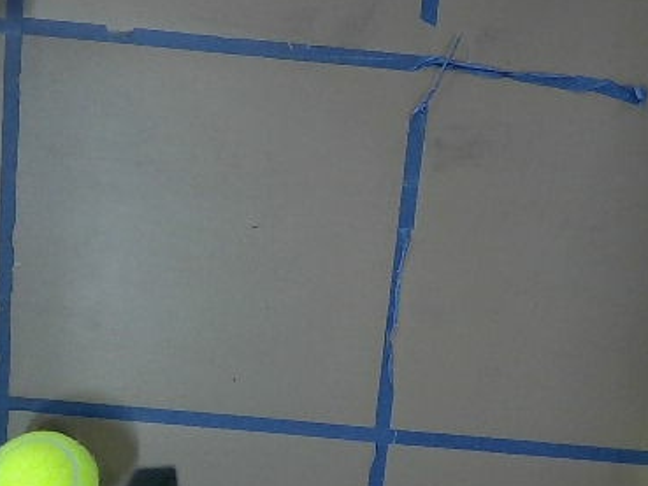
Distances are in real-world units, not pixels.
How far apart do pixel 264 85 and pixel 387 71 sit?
0.07 metres

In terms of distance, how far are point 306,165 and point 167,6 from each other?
12.4 cm

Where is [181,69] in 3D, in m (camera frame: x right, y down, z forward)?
(-0.084, -0.103, 0.483)

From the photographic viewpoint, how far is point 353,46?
0.48 metres

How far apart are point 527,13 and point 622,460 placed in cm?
29.3

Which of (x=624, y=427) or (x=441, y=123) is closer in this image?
(x=441, y=123)

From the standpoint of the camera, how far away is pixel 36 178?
1.644 feet

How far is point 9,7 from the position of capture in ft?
1.57

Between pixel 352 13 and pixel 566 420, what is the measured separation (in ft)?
0.95

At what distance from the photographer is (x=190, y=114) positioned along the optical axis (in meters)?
0.49

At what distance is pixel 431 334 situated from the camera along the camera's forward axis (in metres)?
0.52

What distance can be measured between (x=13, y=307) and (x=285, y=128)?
20.4 cm

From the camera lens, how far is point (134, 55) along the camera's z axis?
482 millimetres

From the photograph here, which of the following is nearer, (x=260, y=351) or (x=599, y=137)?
(x=599, y=137)

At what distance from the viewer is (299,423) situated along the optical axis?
531 millimetres

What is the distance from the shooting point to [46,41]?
19.00 inches

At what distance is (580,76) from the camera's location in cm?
47.6

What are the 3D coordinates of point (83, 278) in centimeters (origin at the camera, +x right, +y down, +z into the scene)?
(-14.9, 2.1, 51.4)

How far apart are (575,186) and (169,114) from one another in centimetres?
25.0

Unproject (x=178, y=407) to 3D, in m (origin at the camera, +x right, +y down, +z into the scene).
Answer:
(-0.092, 0.105, 0.532)

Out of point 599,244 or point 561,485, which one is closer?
point 599,244
